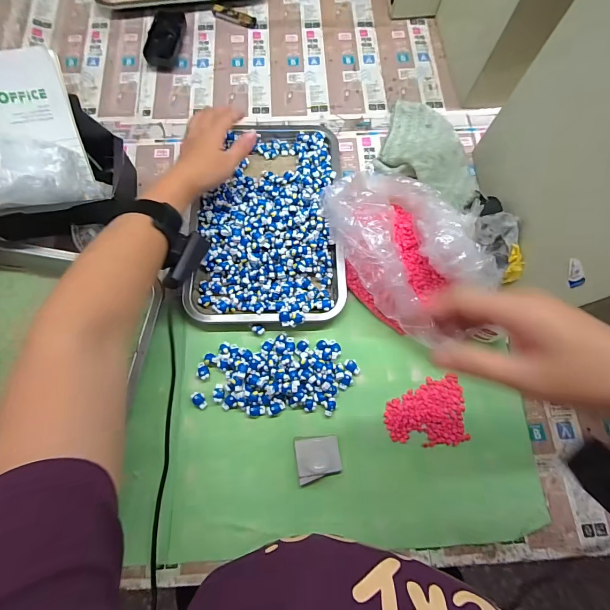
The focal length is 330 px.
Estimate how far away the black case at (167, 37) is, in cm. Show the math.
Edges: (172, 11), (158, 71)
True span ≈ 10.6 cm
Span in the image = sqrt((172 - 158)^2 + (71 - 11)^2) = 62 px
Depth = focal length * true span / span in the image = 330 * 10.6 / 62 = 56.4 cm
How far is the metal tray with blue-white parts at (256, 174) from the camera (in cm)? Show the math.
Edges: (263, 126), (263, 325)
True span ≈ 27.7 cm
Span in the image = 325 - 126 = 199 px
Depth = focal length * true span / span in the image = 330 * 27.7 / 199 = 45.9 cm
